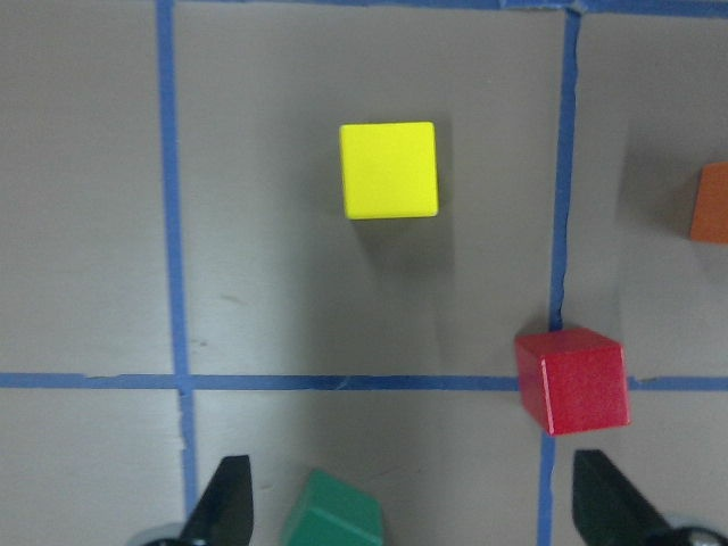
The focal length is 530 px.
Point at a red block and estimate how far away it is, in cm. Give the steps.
Pixel: (572, 375)
Opposite edges: (519, 388), (624, 374)
Size in the image = sqrt((624 - 519)^2 + (388 - 374)^2) = 106 px
Physical size ≈ 6.4 cm
Depth = focal length * physical size / size in the image = 530 * 6.4 / 106 = 32.0 cm
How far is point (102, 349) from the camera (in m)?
0.337
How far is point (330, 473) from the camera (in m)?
0.351
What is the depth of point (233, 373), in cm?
34.1
